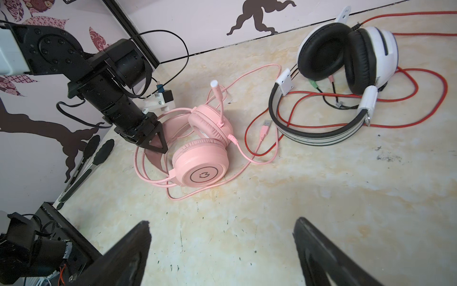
### Estimate the vertical offset, in the gripper's frame, from the end-effector axis to the white-and-black headset at (337, 45).
(A) 9.4 centimeters down
(B) 9.4 centimeters up
(B)

### whats the distance to the pink headset at (200, 159) from the gripper fingers
(A) 17.6 centimeters
(B) 2.3 centimeters
(C) 4.5 centimeters
(D) 8.9 centimeters
(A)

### How far forward, along the gripper's axis, is the white-and-black headset at (337, 45) from the tips of the jaws?
(A) 28.6 centimeters
(B) 121.1 centimeters
(C) 58.9 centimeters
(A)

### Would you say the white-and-black headset at (337, 45) is left or right of the gripper?
(A) right
(B) left
(A)

